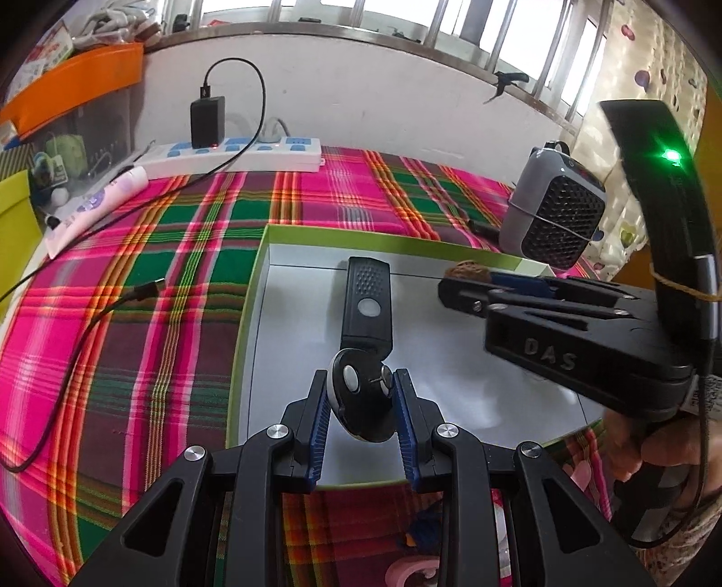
What's the depth of the surface at [480, 300] in this frame?

12.9 cm

Under 60 cm from the camera, the surface at [227, 147]?

yes

How far is the surface at [175, 175] from me, looking through this camera?

25.7 cm

Based on this photo, what's the distance between the surface at [175, 175] and the surface at [168, 394]?

28.2 cm

The surface at [168, 394] and the surface at [537, 255]: which is further from the camera?

the surface at [537, 255]

